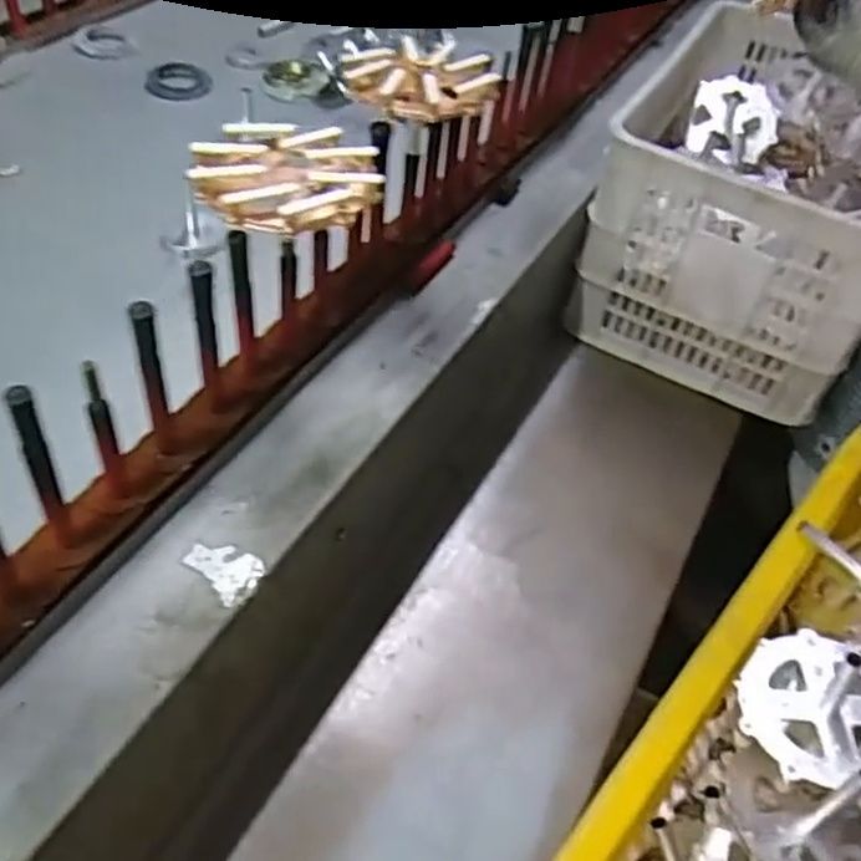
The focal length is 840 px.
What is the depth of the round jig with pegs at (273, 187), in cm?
62.2
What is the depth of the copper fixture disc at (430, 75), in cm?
74.5
